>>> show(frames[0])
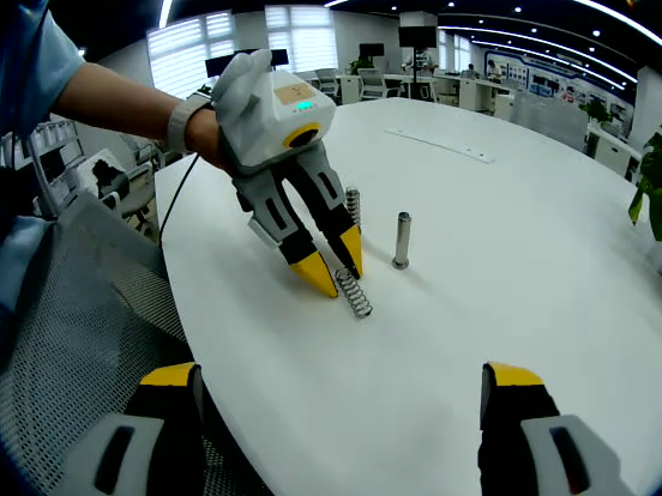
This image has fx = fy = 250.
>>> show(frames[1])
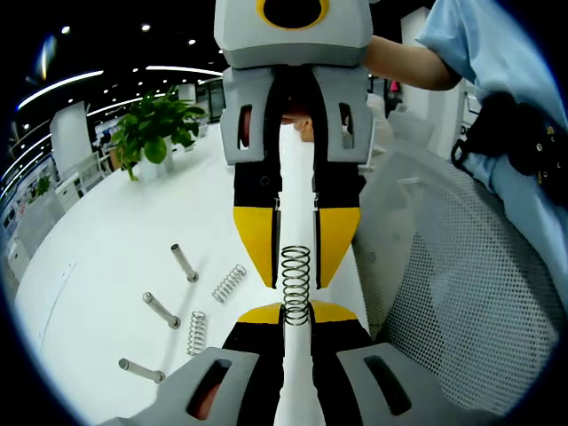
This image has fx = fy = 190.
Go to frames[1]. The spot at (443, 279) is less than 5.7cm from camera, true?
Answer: no
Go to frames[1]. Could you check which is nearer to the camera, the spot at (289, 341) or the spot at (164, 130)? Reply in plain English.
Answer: The spot at (289, 341) is in front.
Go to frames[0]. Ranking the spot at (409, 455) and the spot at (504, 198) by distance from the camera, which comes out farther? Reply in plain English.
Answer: The farther one is the spot at (504, 198).
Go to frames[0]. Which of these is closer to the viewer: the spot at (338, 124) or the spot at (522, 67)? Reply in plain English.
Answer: The spot at (338, 124) is in front.
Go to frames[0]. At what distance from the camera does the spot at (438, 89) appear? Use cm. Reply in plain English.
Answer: That's 434.0cm.
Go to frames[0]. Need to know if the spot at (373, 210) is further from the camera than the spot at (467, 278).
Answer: yes
